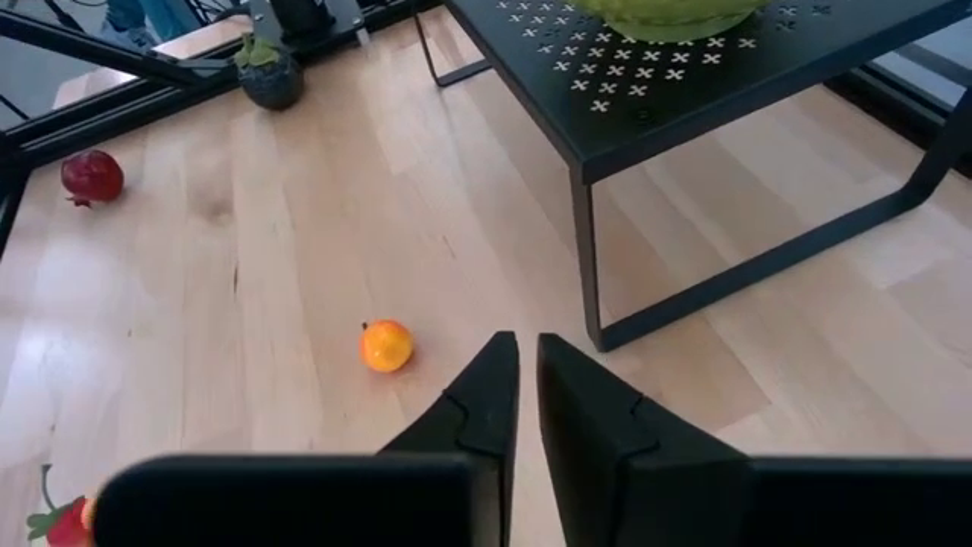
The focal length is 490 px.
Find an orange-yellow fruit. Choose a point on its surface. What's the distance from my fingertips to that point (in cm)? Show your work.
Where the fingertips would meet: pixel (531, 355), depth ≈ 10.9 cm
Orange-yellow fruit: pixel (386, 336), depth ≈ 29.7 cm
Forward = object depth − fingertip depth = 29.7 − 10.9 = 18.8 cm
Right of the fingertips ≈ -6.9 cm
Down from the fingertips ≈ 2.1 cm
Straight-line distance = √(forward² + right² + down²) = √(18.8² + (-6.9)² + 2.1²) = 20.1 cm
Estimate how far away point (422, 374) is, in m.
0.308
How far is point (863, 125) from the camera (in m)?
0.348
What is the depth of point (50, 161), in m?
0.546
